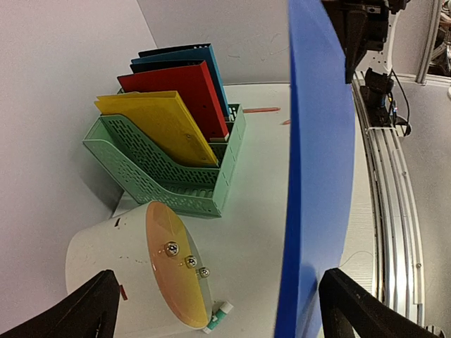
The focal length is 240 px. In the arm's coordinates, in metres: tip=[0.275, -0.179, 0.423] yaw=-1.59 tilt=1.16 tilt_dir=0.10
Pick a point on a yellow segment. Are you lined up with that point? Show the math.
Yellow segment: at (177, 281)
Where the gripper would land if lowered straight down: (274, 322)
Error right in the picture ≈ -0.123 m
Error up in the picture ≈ 0.058 m
Picture right, in the arm's axes = (cos(yaw), sin(yaw)) = (cos(-1.59), sin(-1.59)) = (-0.019, -1.000)
Picture up, in the arm's axes = (-sin(yaw), cos(yaw)) = (1.000, -0.019)
Move = error right × picture right + error up × picture up = -0.123 × (-0.019, -1.000) + 0.058 × (1.000, -0.019) = (0.060, 0.122) m
Goal = tip + move = (0.275, -0.179) + (0.060, 0.122) = (0.335, -0.057) m
Length of the move = √(0.060² + 0.122²) = 0.136 m
Lined up (within 0.02 m)? 0.136 ≥ 0.02, so no
